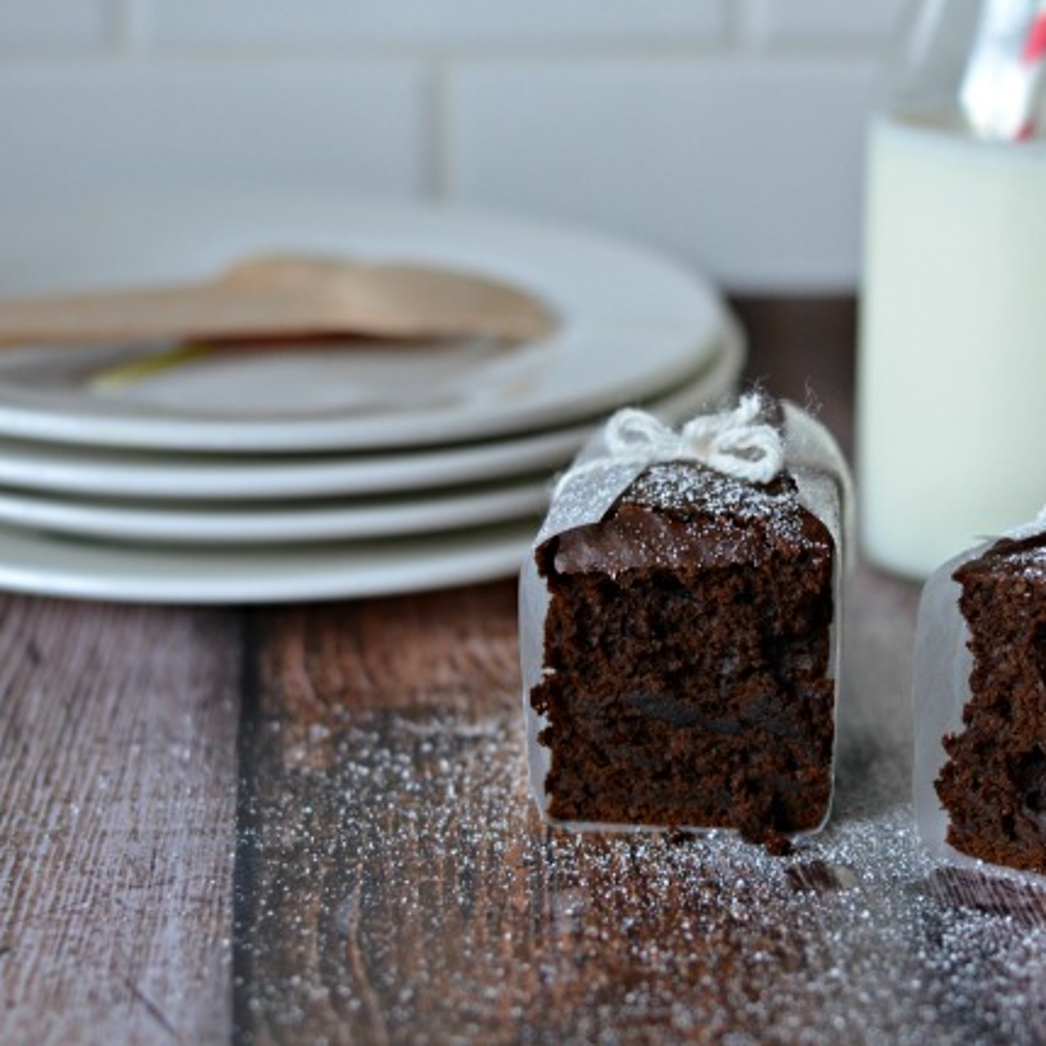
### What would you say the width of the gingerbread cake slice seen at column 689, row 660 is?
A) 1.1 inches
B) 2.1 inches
B

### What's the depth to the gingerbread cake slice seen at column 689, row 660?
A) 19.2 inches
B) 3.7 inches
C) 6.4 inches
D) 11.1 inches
A

